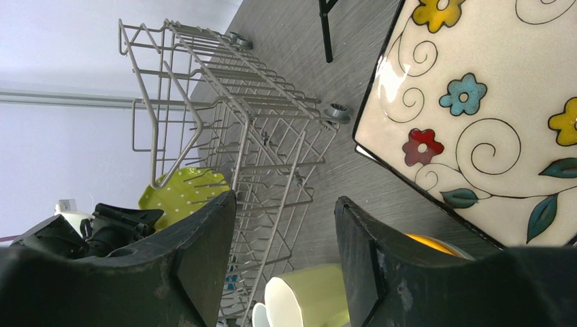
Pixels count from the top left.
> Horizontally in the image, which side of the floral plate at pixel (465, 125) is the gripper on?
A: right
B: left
B
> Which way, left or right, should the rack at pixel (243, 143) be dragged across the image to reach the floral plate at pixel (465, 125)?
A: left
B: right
B
